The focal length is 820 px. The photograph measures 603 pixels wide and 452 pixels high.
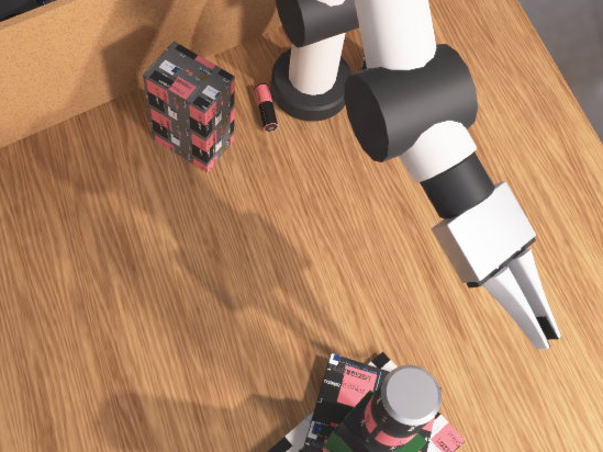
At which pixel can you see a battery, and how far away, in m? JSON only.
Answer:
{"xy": [266, 108], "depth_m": 1.157}

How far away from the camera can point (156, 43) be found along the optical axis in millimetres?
1115

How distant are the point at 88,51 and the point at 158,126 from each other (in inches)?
5.24

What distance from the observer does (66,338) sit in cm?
101.2

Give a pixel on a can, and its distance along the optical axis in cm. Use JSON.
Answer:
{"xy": [400, 408], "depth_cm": 70.5}

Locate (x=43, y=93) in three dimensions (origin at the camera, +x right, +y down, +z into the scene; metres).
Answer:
(-0.341, -0.175, 1.073)

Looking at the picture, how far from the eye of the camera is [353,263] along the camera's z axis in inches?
42.83

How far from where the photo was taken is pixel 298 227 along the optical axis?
110.4 centimetres

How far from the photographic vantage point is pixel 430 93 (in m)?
0.751

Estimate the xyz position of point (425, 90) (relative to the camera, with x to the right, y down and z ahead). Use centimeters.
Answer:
(11.3, -12.4, 75.0)

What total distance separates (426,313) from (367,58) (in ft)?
1.338

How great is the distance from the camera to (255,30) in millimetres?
1219

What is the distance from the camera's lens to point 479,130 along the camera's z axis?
3.923 ft

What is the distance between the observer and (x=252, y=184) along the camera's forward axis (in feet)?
3.695

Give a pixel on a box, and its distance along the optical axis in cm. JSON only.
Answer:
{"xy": [190, 105], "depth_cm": 99.9}

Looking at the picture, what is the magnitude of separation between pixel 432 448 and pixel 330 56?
513 millimetres
